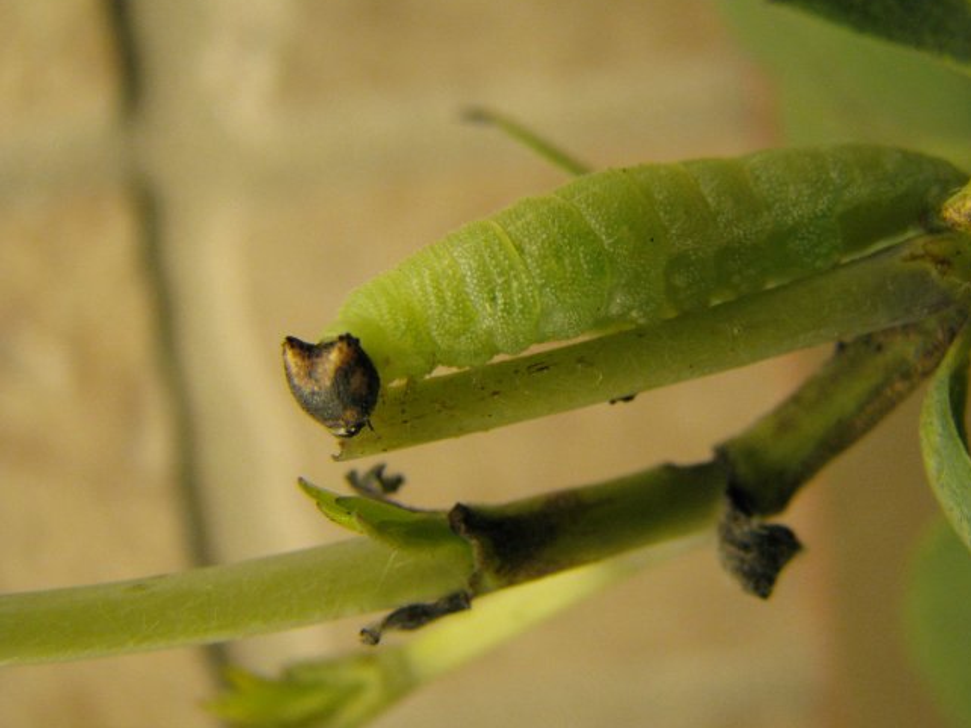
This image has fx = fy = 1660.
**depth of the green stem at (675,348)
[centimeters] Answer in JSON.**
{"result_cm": 5.6}

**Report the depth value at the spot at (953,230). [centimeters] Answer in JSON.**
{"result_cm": 6.0}

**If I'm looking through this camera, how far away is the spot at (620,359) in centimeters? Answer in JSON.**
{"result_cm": 5.6}

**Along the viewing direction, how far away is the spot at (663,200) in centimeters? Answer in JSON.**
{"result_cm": 6.5}

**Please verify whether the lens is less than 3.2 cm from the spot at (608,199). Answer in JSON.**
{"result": false}

